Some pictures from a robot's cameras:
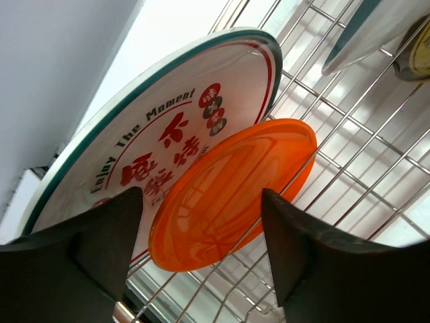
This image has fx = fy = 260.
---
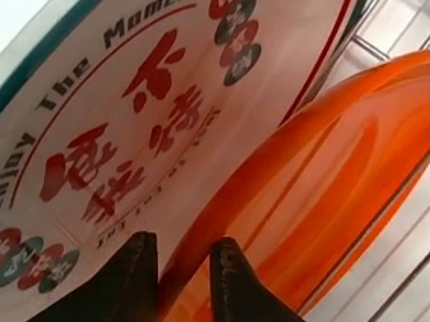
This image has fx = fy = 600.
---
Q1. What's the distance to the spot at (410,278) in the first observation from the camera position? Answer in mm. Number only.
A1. 40

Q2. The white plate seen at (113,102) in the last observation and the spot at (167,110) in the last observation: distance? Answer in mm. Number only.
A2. 35

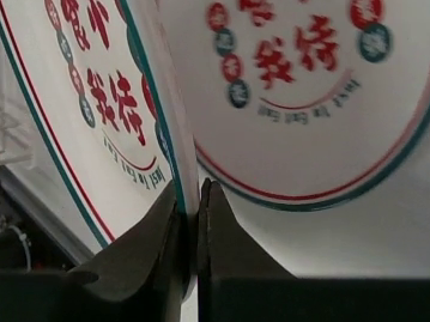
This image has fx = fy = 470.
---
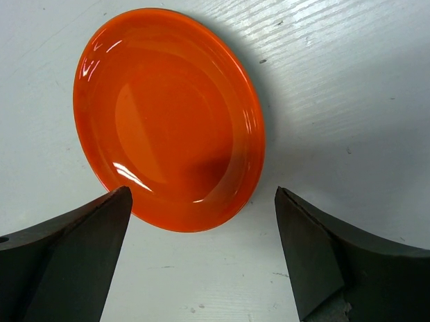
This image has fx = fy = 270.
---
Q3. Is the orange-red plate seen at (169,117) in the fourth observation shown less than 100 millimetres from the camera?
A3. No.

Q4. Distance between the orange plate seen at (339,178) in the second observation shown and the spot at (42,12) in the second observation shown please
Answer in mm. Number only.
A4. 146

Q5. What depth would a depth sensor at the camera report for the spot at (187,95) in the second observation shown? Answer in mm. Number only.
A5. 189

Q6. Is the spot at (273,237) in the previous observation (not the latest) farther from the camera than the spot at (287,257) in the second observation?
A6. Yes.

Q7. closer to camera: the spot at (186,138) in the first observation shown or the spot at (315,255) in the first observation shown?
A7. spot at (315,255) in the first observation shown

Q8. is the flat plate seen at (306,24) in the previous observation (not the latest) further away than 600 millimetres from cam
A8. No.

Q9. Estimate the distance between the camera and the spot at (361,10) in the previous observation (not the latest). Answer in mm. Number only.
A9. 219

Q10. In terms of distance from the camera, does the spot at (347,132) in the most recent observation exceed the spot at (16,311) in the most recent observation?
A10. Yes.

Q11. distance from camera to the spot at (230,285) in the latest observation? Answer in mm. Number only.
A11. 242

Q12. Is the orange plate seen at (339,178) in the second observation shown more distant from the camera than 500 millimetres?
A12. No.

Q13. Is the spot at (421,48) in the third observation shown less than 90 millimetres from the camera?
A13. No.

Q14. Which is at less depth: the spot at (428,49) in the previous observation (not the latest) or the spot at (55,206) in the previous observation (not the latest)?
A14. spot at (428,49) in the previous observation (not the latest)

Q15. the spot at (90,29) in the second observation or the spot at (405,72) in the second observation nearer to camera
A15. spot at (90,29) in the second observation

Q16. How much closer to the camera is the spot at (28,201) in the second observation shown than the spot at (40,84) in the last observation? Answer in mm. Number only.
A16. 94

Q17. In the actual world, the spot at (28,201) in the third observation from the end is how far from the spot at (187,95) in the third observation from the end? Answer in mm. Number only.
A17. 64

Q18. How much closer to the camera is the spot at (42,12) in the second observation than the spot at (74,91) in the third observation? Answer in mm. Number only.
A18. 136

